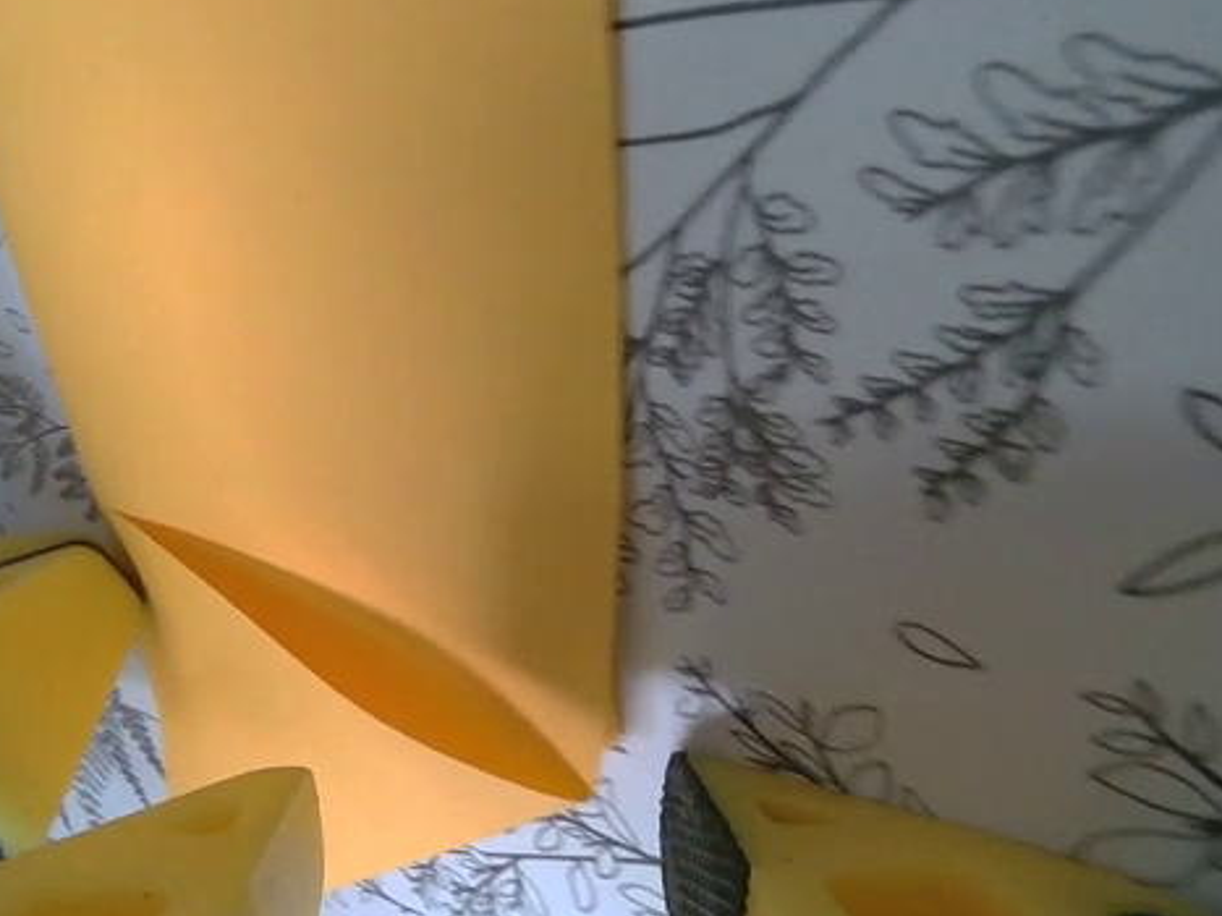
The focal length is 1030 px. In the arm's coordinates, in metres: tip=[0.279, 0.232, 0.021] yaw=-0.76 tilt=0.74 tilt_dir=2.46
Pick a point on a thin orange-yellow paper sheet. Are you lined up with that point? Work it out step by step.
Thin orange-yellow paper sheet: at (278, 51)
Going straight down, the gripper lands at: (558, 753)
Offset right in the image: about -0.030 m
Offset up in the image: about 0.063 m
Image right, in the arm's axes = (cos(yaw), sin(yaw)) = (cos(-0.76), sin(-0.76)) = (0.725, -0.689)
Image up, in the arm's axes = (-sin(yaw), cos(yaw)) = (0.689, 0.725)
Move = offset right * image right + offset up * image up = -0.030 * (0.725, -0.689) + 0.063 * (0.689, 0.725) = (0.022, 0.066) m
Goal = tip + move = (0.279, 0.232) + (0.022, 0.066) = (0.301, 0.298) m
Length of the move = sqrt(0.022^2 + 0.066^2) = 0.070 m
Lined up (within 0.02 m)? 0.070 >= 0.02, so no
